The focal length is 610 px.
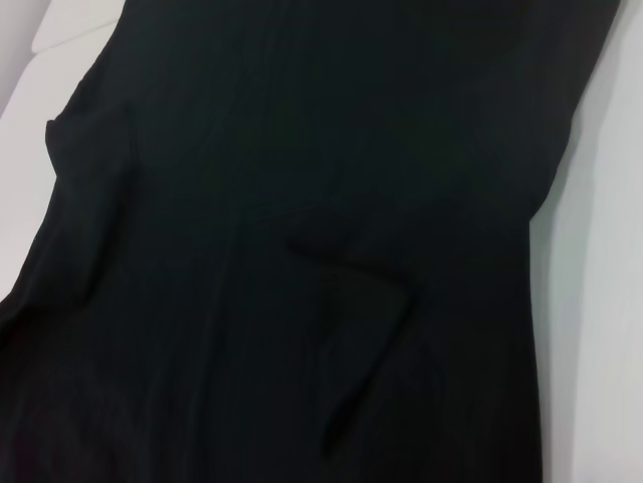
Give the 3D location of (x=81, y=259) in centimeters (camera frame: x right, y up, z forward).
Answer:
(-19.5, -1.2, 48.8)

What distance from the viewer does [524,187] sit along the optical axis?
29.0 centimetres

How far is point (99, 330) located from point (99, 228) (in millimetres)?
81

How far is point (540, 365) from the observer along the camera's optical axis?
0.877ft

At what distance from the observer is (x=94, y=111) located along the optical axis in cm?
55.5

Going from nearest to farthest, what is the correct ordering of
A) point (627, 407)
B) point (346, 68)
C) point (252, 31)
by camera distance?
point (627, 407)
point (346, 68)
point (252, 31)

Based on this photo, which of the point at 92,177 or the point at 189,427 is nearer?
the point at 189,427

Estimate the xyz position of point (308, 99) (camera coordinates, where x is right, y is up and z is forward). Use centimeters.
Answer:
(-1.1, 8.9, 37.8)

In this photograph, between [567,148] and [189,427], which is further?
[189,427]

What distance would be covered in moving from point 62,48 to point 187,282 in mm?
432

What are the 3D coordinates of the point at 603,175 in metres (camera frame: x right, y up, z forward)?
(0.118, 0.029, 0.264)

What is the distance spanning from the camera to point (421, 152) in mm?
315

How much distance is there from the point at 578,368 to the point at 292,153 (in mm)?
202

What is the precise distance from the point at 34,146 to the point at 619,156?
57.4cm

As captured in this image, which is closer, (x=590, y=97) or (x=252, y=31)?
(x=590, y=97)

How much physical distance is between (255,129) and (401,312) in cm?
17.0

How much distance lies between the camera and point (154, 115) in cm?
48.9

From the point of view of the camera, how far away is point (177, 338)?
0.407m

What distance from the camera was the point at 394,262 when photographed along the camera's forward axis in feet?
1.032

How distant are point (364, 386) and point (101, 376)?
22.6 centimetres

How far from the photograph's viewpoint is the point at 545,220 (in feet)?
0.909

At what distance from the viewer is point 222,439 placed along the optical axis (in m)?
0.362

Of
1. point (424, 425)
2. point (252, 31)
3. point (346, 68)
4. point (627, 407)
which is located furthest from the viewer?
point (252, 31)
